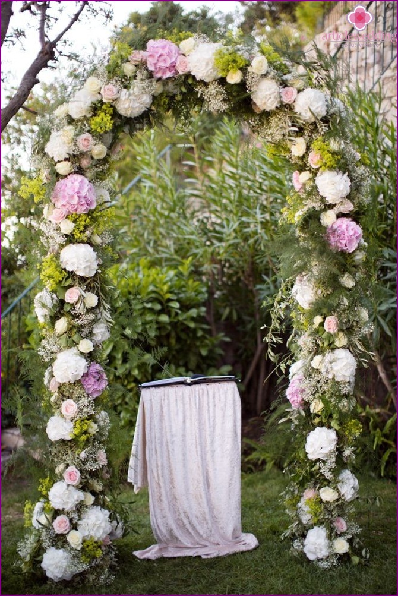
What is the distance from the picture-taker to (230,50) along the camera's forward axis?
10.8ft

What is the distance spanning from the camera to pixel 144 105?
3.32m

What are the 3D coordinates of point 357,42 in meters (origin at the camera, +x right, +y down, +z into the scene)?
(1.39, -2.23, 5.69)

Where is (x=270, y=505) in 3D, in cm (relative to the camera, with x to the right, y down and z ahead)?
(51, 149, 468)

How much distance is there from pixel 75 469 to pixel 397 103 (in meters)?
3.28

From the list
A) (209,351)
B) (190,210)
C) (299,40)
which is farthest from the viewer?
(190,210)

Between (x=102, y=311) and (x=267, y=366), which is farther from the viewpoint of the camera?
(x=267, y=366)

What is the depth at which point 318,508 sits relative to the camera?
3.42 metres

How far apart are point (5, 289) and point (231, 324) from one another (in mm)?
2312

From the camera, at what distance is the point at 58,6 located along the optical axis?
3.84 metres

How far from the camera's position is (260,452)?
18.2 feet

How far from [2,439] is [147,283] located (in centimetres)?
193

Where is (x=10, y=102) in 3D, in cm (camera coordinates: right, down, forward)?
(-102, -106, 355)

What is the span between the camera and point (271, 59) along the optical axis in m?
3.39

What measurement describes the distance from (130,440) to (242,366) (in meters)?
2.99

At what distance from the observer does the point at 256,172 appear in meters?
6.08

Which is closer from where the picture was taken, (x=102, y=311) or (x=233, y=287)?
(x=102, y=311)

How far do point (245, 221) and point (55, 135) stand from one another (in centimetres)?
302

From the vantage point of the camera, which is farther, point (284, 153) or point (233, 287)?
point (233, 287)

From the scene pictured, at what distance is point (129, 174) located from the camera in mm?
9820

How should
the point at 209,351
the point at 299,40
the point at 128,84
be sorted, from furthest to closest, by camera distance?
the point at 209,351 > the point at 299,40 > the point at 128,84

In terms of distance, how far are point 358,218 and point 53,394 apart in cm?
186

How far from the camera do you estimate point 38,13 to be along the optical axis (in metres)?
3.87
